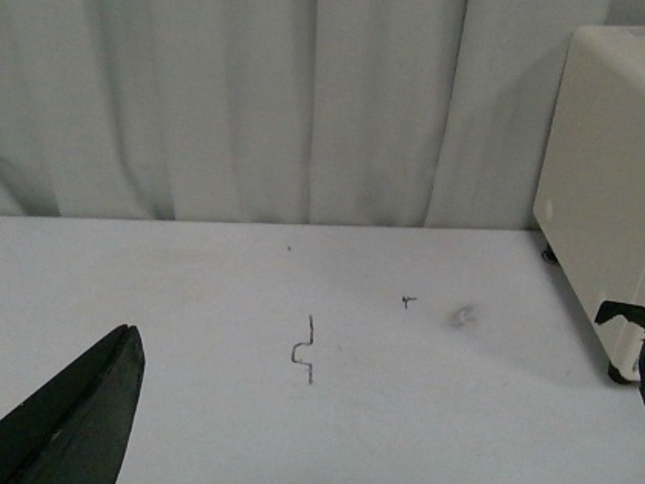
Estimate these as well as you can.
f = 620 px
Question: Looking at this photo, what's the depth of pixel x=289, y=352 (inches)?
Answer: Maybe 18.0 in.

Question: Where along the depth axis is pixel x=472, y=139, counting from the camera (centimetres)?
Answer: Maybe 53.5 cm.

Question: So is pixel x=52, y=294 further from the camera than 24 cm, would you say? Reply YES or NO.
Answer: YES.

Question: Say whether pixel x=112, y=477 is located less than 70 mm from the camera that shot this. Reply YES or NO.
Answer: NO.

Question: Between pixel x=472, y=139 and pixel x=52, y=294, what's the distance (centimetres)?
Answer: Around 37.8 cm, point to point.

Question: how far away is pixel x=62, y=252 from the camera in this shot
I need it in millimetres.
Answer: The depth is 538 mm.

